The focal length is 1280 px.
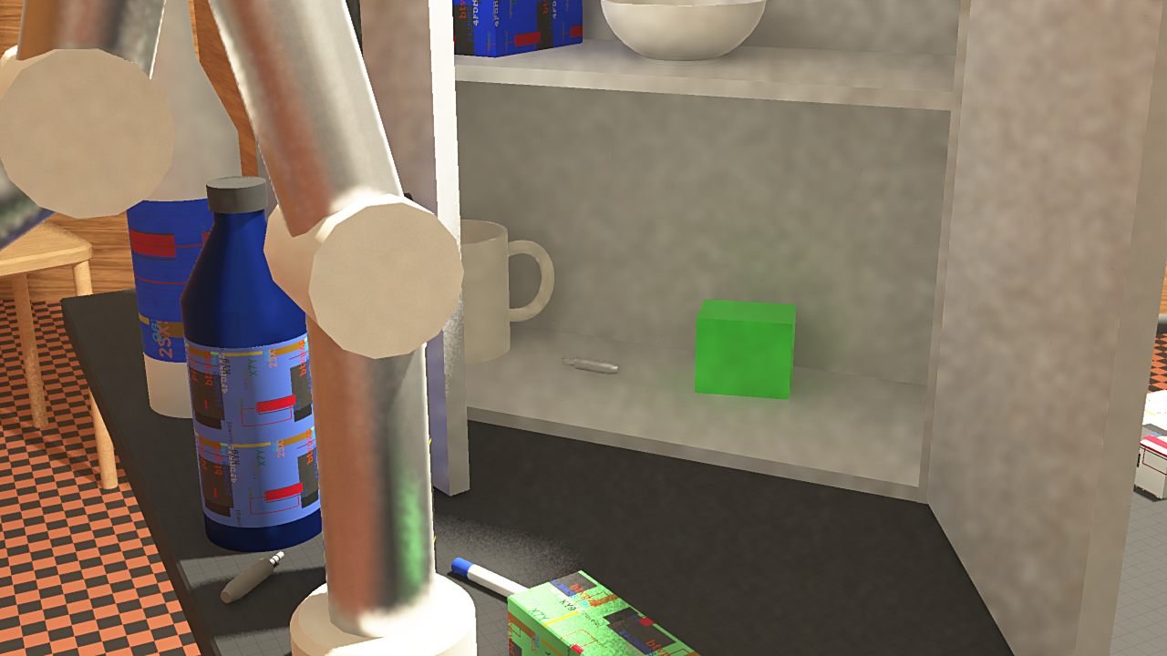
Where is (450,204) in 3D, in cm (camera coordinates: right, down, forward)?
(-7.2, -6.7, 69.4)

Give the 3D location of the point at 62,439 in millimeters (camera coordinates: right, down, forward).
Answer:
(-1049, 225, 2572)

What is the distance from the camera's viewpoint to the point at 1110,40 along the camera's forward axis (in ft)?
1.56

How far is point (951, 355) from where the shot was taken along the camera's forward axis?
26.91 inches

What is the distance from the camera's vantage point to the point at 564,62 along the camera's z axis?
0.79m

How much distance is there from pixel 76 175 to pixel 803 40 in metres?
0.53

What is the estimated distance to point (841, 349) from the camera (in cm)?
90.8

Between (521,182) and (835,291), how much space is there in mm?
254

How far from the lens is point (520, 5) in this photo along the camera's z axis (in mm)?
828

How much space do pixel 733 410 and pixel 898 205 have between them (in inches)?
7.01

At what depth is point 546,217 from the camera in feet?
3.21

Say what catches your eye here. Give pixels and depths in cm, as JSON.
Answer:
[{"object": "block", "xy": [745, 349], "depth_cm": 86.1}, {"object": "bottle", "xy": [249, 383], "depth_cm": 65.6}]

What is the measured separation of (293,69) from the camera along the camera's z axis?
45.9 centimetres

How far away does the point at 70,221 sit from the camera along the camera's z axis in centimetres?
338.8

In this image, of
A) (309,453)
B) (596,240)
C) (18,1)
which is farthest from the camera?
(18,1)

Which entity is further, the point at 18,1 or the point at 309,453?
the point at 18,1

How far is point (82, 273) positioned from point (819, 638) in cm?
191.1

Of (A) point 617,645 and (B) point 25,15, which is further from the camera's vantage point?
(A) point 617,645
